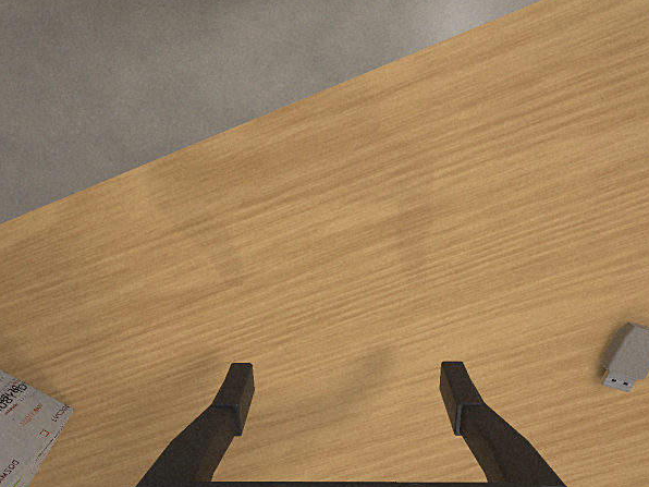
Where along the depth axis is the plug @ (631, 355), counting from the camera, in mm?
207

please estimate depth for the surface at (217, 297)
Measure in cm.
21.5

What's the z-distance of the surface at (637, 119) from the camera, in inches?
7.1

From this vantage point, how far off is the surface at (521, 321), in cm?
21.2

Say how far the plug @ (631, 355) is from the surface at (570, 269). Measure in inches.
2.0

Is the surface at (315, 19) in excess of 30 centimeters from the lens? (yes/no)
yes

